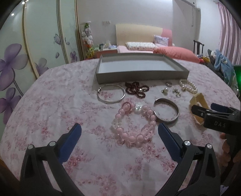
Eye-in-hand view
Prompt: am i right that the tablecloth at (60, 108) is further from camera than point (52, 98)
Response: no

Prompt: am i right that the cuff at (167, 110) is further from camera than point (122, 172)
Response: yes

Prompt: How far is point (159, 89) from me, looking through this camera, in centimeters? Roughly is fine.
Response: 24

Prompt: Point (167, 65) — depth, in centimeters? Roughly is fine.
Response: 38

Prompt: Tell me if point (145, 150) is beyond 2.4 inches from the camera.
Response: yes

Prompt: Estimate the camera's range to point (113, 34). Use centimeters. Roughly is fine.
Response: 181

